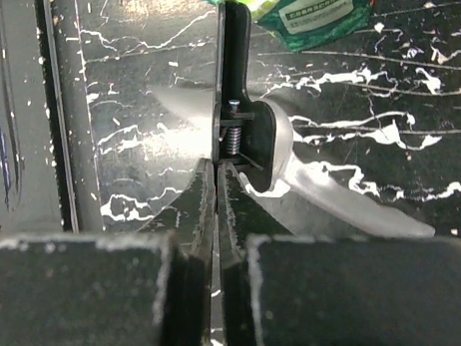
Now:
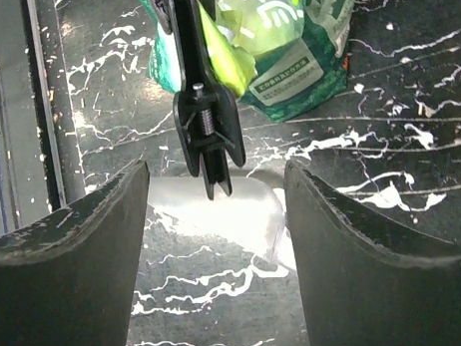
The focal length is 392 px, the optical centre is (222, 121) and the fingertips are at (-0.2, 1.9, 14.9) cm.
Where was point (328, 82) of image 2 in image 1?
[353, 18]
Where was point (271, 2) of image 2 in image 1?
out of view
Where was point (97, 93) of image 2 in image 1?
out of view
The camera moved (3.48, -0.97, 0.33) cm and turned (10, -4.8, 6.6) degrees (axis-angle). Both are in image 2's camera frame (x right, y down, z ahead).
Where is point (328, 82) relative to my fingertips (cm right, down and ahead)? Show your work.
Same point in image 1: (353, 18)
Lens distortion: small
Corrected for the turn = (353, 18) rotated by (-10, 4.8, -6.6) degrees = (377, 70)
Shift in x = 377 − 328 = 49 px
Pixels from centre = 377 − 222 = 155 px
Depth = (focal length × move right − pixels from centre × move ahead) / shift = (392 × 3.48 − 155 × 0.33) / 49 = (1364.16 − 51.15) / 49 = 1313.01 / 49 = 26.8 cm
Right of the camera = (x − centre x) × depth / focal length = (328 − 222) × 26.8 / 392 = 7.2 cm
Down from the camera = (y − centre y) × depth / focal length = (82 − 121) × 26.8 / 392 = -2.7 cm
Offset = (right, down, depth) − fingertips = (7.2, -2.7, 26.8) − (-0.2, 1.9, 14.9) = (7.4, -4.6, 11.9) cm
Between the fingers? no
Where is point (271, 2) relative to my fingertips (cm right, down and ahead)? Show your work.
Same point in image 1: out of view, so can't triangulate
Estimated depth ≈ 18.5 cm
Right of the camera = (x − centre x) × depth / focal length = (271 − 222) × 18.5 / 392 = 2.3 cm
Down from the camera = (y − centre y) × depth / focal length = (2 − 121) × 18.5 / 392 = -5.6 cm
Offset = (right, down, depth) − fingertips = (2.3, -5.6, 18.5) − (-0.2, 1.9, 14.9) = (2.5, -7.5, 3.6) cm
Between the fingers? no
